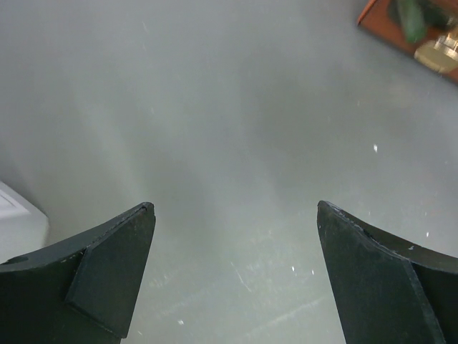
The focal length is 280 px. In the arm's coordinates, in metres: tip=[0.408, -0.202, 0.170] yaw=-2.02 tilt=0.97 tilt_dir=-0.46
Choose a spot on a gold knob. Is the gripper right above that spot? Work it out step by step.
Gold knob: pixel (438, 54)
Spot straight below the gripper: (234, 204)
Gap right in the image ~ 0.197 m
Gap up in the image ~ 0.144 m
Image right, in the arm's axes = (cos(yaw), sin(yaw)) = (cos(-2.02), sin(-2.02)) = (-0.434, -0.901)
Image up, in the arm's axes = (-sin(yaw), cos(yaw)) = (0.901, -0.434)
Move = gap right * image right + gap up * image up = 0.197 * (-0.434, -0.901) + 0.144 * (0.901, -0.434) = (0.044, -0.240) m
New position = tip + move = (0.408, -0.202) + (0.044, -0.240) = (0.452, -0.442) m
Length of the move = sqrt(0.044**2 + (-0.240)**2) = 0.244 m
Lined up (within 0.02 m)? 0.244 >= 0.02, so no
